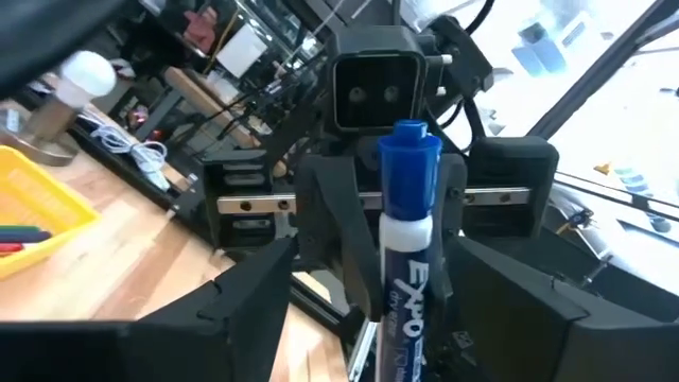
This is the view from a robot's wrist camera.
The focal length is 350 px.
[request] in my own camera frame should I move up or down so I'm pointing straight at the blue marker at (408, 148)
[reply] Up.
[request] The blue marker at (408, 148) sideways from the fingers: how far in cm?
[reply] 1.0 cm right.
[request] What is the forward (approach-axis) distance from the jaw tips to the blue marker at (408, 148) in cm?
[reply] Approx. 0.6 cm.
